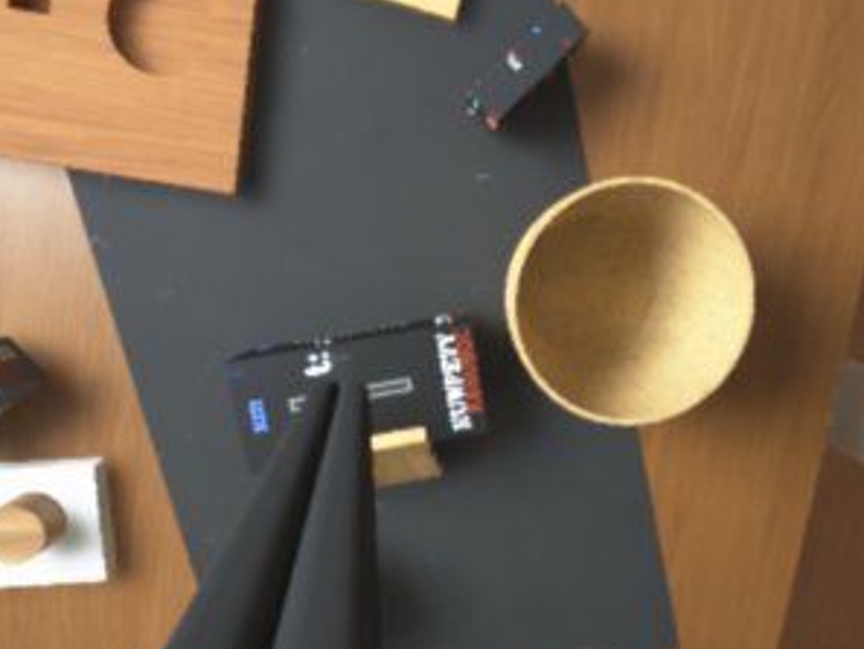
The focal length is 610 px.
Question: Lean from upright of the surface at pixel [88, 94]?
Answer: 90 degrees.

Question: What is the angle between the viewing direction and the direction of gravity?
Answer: 8 degrees.

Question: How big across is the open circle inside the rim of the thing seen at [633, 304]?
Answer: 10.9 centimetres.

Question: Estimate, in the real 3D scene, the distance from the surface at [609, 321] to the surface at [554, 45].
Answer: 15.8 centimetres.

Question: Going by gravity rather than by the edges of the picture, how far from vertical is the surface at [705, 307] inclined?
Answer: 7 degrees.

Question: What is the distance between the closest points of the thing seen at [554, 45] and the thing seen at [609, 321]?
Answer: 5.3 centimetres.

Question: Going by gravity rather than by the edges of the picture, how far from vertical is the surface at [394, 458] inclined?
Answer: 38 degrees.

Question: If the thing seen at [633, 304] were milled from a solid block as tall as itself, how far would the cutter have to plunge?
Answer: 9.1 centimetres.

